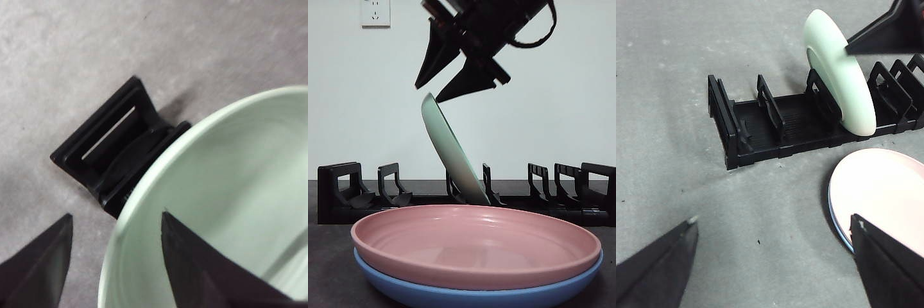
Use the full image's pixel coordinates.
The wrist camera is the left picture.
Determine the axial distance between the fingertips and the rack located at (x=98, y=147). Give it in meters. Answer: about 0.169 m
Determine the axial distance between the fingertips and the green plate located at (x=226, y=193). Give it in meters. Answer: about 0.049 m
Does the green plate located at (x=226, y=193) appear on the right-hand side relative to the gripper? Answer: yes
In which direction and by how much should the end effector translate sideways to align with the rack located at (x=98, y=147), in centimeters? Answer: 1.8 cm to the left
